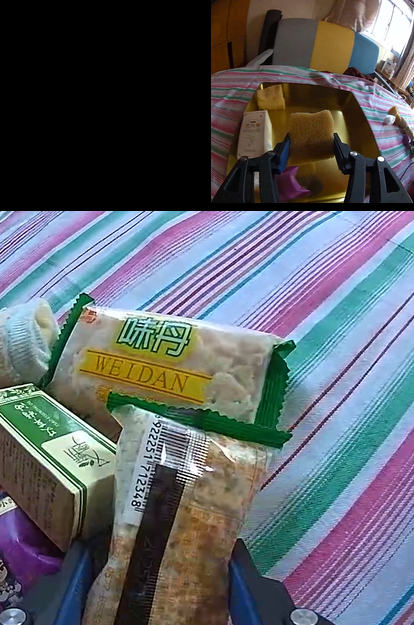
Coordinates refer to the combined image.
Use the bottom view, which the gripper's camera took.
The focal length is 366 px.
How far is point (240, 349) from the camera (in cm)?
13.2
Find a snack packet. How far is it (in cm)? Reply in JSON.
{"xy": [171, 546], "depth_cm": 9.8}
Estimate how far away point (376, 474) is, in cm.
12.0
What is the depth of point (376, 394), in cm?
13.0
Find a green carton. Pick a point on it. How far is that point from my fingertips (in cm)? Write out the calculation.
Where the fingertips would meet: at (159, 551), depth ≈ 12.9 cm
Green carton: at (46, 452), depth ≈ 11.3 cm
Forward = object depth − fingertip depth = 11.3 − 12.9 = -1.6 cm
Right of the fingertips ≈ -3.6 cm
Down from the fingertips ≈ -3.6 cm
Total distance = √(forward² + right² + down²) = √((-1.6)² + (-3.6)² + (-3.6)²) = 5.3 cm
